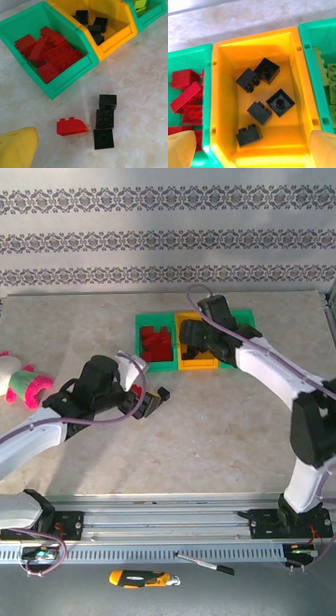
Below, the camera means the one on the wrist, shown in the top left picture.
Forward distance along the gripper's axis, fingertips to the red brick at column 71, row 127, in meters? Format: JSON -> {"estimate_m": 0.101}
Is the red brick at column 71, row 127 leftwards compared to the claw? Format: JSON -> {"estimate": true}
